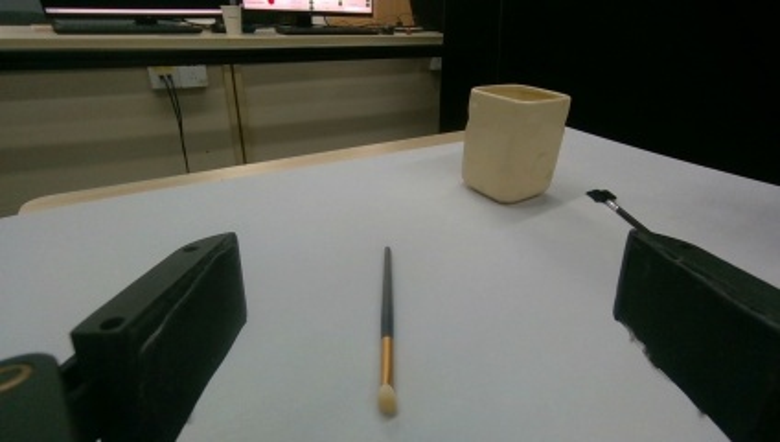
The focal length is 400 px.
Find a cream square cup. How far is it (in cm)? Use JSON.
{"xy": [514, 140], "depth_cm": 39.3}
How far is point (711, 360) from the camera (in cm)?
6.8
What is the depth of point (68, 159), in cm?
122.4
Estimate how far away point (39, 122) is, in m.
1.150
